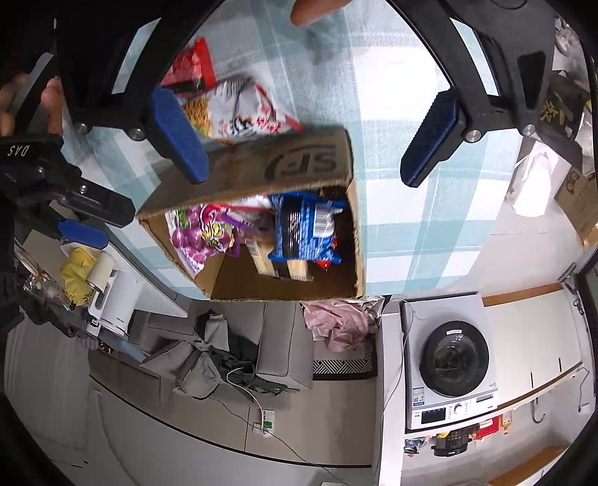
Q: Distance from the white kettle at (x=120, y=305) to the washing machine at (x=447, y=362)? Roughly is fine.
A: Straight line: 172 cm.
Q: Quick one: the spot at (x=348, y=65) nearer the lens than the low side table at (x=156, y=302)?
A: yes
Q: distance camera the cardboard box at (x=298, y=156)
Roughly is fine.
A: The camera is 17 cm from the cardboard box at (x=298, y=156).
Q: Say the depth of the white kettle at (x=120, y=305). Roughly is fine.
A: I'd estimate 64 cm.
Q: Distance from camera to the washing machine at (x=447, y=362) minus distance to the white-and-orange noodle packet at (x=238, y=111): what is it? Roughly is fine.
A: Roughly 97 cm farther from the camera.
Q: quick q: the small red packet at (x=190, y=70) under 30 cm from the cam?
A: yes
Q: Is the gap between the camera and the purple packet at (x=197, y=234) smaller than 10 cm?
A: no
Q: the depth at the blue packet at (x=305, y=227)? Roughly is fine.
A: It's roughly 17 cm from the lens.
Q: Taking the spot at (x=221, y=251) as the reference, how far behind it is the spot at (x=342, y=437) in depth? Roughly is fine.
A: By about 108 cm.
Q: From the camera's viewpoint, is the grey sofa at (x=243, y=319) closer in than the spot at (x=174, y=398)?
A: yes
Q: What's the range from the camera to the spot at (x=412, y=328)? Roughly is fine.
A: It's roughly 125 cm from the lens.
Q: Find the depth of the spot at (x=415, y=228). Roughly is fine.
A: 30 cm from the camera.
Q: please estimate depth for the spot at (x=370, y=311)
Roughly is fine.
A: Approximately 140 cm.
